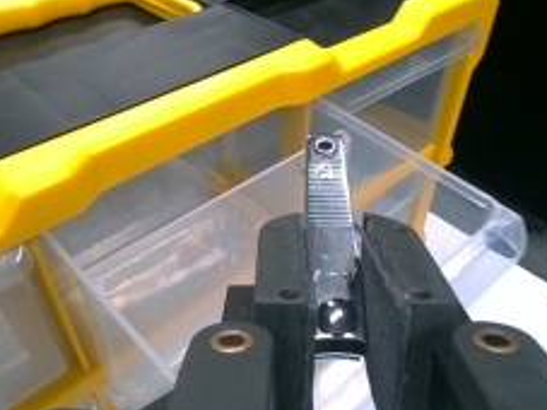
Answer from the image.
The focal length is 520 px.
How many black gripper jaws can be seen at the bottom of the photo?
two
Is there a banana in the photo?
no
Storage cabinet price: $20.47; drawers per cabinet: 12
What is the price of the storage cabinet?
The storage cabinet costs $20.47.
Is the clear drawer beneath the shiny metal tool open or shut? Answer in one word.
open
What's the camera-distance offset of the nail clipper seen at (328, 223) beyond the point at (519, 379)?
Roughly 5.5 centimeters
